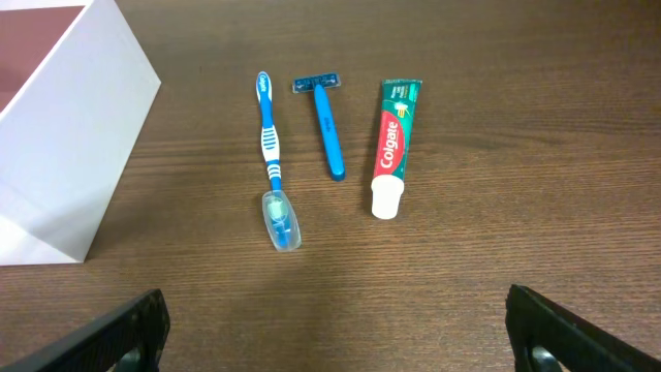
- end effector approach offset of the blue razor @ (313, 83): 24 cm
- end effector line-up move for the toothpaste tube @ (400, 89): 6 cm right and 3 cm up
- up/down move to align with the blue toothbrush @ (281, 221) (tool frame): 4 cm down
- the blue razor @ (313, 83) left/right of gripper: left
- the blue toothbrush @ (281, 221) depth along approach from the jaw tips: 11 cm
